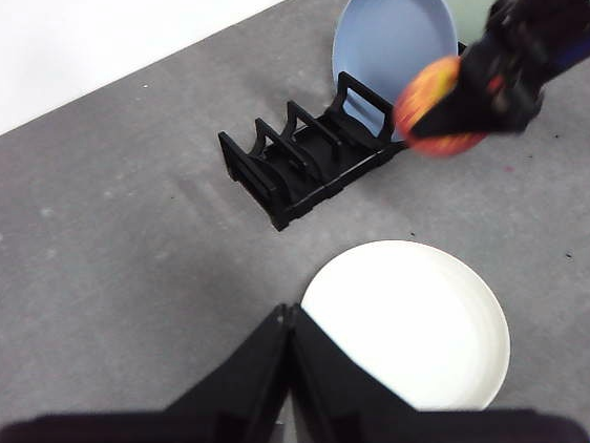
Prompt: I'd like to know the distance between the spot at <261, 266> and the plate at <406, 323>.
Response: ~0.175 m

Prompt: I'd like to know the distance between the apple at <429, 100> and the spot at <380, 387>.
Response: ~0.341 m

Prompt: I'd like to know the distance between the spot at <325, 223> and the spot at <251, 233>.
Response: ~0.093 m

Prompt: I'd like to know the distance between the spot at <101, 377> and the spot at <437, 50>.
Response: ~0.516 m

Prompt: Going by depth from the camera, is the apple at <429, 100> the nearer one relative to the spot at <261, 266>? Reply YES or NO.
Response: YES

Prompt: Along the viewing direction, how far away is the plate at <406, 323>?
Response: ~0.492 m

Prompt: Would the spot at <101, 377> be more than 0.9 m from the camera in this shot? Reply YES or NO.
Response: NO

